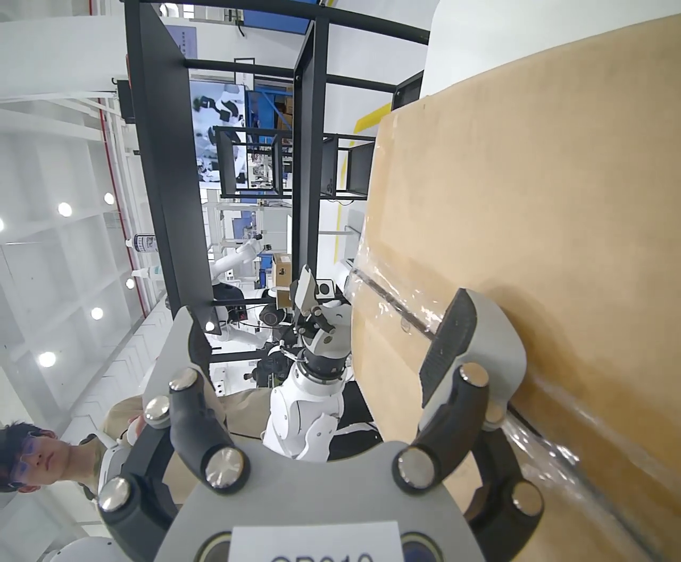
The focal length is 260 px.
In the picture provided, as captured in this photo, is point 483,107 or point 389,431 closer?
point 483,107

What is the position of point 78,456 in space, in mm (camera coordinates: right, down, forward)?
(-778, 542, 728)

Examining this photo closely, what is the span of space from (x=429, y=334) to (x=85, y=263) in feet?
18.739

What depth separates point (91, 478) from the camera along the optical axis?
2.376 feet

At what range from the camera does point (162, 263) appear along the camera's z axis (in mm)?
547

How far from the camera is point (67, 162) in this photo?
3617mm

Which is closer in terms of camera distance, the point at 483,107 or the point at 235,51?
the point at 483,107

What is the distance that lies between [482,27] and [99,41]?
13.692 feet

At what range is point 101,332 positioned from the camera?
4412mm

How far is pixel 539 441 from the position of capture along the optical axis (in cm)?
8.8

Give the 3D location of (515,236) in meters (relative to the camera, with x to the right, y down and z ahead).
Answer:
(0.070, -0.016, 0.096)

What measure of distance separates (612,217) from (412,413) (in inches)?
5.71

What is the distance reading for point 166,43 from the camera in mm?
503

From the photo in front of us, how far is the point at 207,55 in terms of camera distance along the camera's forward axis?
8.300ft

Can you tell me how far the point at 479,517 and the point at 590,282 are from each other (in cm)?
7.2

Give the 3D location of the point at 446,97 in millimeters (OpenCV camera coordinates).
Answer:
(59, -94, 127)

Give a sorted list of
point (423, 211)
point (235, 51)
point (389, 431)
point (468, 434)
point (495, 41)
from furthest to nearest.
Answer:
point (235, 51)
point (495, 41)
point (389, 431)
point (423, 211)
point (468, 434)

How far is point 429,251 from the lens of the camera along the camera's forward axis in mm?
145

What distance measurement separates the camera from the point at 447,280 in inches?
5.21

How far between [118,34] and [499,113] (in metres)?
4.243

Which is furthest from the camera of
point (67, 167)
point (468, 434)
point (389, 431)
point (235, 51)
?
point (67, 167)

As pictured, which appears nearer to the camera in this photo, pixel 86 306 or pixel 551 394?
pixel 551 394

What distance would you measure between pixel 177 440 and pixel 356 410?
81.8cm
